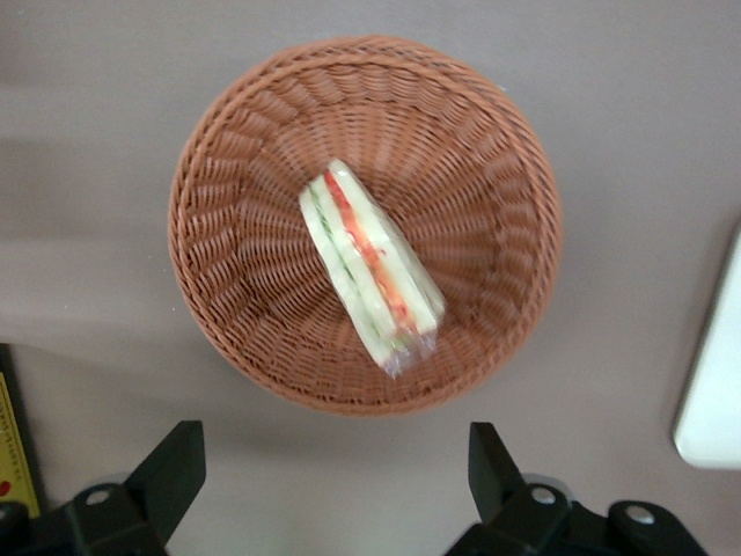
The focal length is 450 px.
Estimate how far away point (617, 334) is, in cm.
41.1
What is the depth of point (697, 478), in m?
0.468
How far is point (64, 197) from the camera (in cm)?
38.3
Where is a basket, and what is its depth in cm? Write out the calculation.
Location: (435, 141)
Opposite edges: (169, 237), (559, 215)
Size in the image = √((559 - 169)² + (237 - 215)²) = 391 px
Actual size ≈ 28.7 cm
Distance = focal length · actual size / size in the image = 450 · 28.7 / 391 = 33.0 cm
